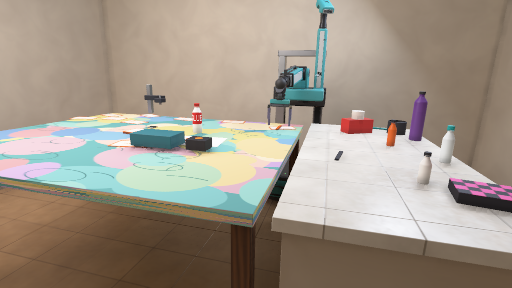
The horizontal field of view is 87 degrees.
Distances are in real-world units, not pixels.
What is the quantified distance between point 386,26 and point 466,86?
0.978 metres

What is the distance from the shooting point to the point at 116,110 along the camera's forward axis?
379.2cm

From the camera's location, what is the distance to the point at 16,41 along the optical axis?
2.577 meters

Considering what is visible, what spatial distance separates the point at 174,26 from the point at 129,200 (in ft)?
9.934

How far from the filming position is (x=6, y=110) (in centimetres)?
254.3

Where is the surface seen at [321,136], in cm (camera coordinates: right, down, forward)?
(39.5, -4.5, 163.3)

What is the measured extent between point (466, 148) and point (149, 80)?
374.7cm

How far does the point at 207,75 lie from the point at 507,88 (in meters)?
2.963

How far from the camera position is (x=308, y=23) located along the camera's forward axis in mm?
2898

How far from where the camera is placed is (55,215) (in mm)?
2114

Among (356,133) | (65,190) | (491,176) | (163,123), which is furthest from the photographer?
(491,176)

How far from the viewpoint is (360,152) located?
4.257 ft

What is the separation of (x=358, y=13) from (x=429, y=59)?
2.757 feet

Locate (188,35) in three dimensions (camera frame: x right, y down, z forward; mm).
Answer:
(-816, -1312, 3273)

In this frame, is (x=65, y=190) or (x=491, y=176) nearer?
(x=65, y=190)

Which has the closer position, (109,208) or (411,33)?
(109,208)

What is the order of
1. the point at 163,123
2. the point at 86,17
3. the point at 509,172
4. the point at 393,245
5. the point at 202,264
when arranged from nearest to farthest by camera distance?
the point at 393,245 < the point at 202,264 < the point at 163,123 < the point at 509,172 < the point at 86,17

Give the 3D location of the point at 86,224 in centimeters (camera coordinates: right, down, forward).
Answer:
(-125.0, 59.4, 199.7)

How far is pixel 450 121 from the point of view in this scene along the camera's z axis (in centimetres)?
276.5

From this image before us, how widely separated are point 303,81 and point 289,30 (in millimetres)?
1032

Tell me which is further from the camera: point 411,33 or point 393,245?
point 411,33

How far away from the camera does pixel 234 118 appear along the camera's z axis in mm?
3365

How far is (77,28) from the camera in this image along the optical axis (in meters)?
3.177
